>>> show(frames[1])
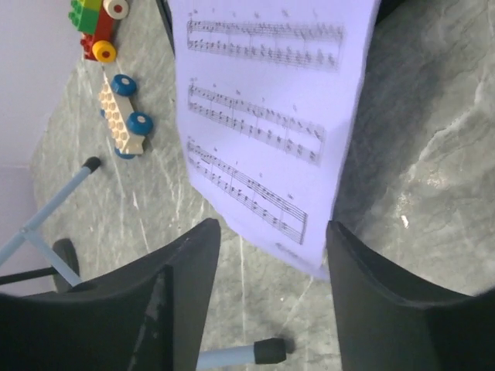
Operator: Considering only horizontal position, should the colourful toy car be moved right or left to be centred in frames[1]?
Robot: Right
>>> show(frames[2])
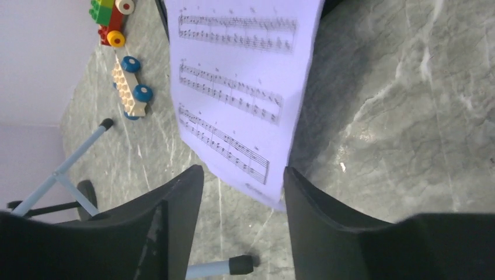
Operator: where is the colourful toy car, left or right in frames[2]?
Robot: Left
